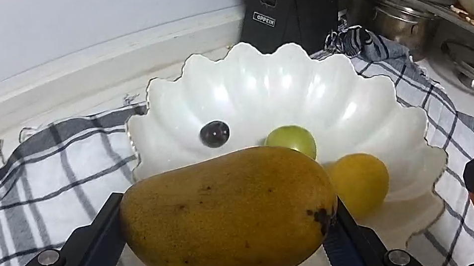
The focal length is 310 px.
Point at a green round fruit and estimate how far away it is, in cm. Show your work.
Position in the image: (294, 136)
Endpoints: (270, 132), (315, 145)
Size in pixels = sqrt((315 - 270)^2 + (145 - 132)^2) = 47 px
Physical size ≈ 4.3 cm
Depth = focal length * physical size / size in pixels = 310 * 4.3 / 47 = 28.4 cm
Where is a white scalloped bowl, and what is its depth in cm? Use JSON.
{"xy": [250, 90], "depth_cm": 35.3}
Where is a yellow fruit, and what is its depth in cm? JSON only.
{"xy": [230, 222], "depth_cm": 8.4}
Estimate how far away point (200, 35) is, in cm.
46.3
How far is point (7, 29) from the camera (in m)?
0.290
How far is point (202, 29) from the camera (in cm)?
45.9
